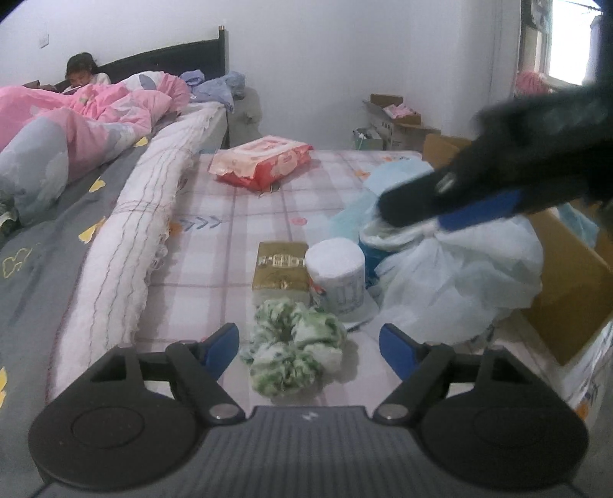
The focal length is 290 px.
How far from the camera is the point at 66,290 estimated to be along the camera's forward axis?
18.3 cm

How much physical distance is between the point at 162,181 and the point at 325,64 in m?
1.766

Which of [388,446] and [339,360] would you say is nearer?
[388,446]

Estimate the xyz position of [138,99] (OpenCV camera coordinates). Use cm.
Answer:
(-57.7, -54.0, 72.1)

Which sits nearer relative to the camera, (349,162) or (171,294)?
(171,294)

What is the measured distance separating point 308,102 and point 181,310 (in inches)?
74.84

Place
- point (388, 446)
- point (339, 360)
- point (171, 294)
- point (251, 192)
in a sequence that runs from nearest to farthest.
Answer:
point (388, 446), point (339, 360), point (171, 294), point (251, 192)

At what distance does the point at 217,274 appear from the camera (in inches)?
11.93

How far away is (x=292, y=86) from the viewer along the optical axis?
1681mm

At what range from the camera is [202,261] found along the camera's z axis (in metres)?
0.319

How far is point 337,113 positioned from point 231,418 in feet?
6.876

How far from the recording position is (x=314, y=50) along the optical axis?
5.060 ft

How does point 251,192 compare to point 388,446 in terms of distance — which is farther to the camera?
point 251,192

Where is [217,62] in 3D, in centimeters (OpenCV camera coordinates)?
(-59.7, -127.3, 144.5)

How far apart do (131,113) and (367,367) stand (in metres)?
0.949

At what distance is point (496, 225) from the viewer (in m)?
0.210

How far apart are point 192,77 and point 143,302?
1.732 m

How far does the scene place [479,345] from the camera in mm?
235

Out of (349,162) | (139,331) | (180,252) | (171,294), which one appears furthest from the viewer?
(349,162)

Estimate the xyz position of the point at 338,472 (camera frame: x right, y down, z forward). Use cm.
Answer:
(0.5, 3.9, 4.1)

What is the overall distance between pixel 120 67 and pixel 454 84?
7.129 ft

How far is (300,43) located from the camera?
150.0 centimetres

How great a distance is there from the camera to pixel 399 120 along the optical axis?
1.578 metres
